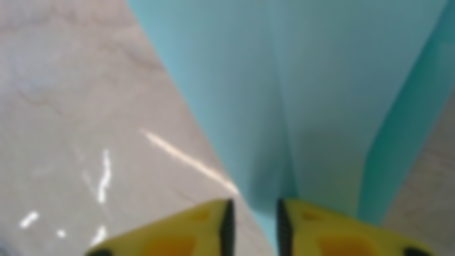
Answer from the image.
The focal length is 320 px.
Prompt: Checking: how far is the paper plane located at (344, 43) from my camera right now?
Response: approximately 7.3 cm

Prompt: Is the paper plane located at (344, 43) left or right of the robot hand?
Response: right

